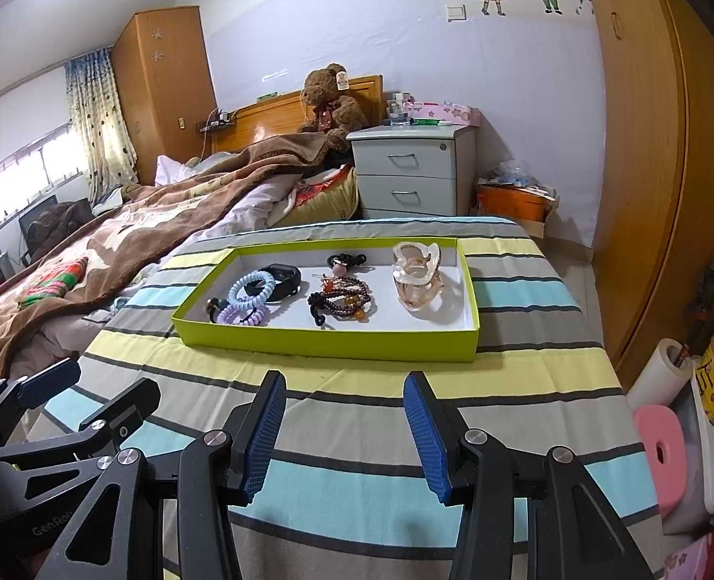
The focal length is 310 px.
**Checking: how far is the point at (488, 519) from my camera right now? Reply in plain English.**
The point at (488, 519) sits 5 cm from the camera.

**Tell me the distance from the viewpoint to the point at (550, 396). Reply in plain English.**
Relative to the camera, the point at (550, 396) sits at a depth of 18 cm.

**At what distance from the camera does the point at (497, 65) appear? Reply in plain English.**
Measured from the camera, the point at (497, 65) is 95 cm away.

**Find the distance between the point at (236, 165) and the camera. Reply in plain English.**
Along the camera's viewing axis, the point at (236, 165) is 128 cm out.

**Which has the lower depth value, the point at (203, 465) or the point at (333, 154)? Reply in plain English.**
Of the point at (203, 465) and the point at (333, 154), the camera is closer to the point at (203, 465).

